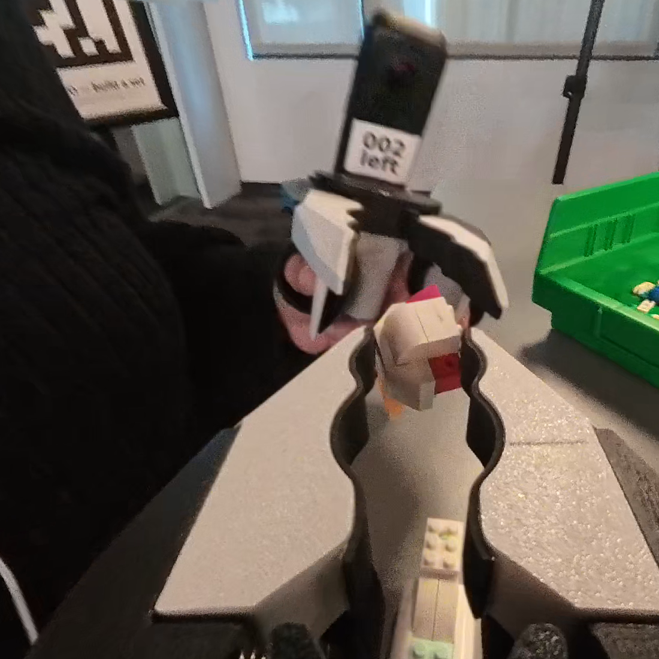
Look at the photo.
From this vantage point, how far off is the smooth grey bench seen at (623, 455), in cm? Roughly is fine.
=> about 8 cm
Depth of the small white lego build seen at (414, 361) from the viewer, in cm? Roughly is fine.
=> about 14 cm
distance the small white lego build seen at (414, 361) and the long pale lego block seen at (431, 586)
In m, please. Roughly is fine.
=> about 0.10 m
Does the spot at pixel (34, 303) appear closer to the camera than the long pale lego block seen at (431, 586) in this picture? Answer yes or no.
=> no
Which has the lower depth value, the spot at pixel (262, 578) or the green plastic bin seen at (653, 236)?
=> the spot at pixel (262, 578)
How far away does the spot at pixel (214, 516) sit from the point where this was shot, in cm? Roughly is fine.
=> about 8 cm
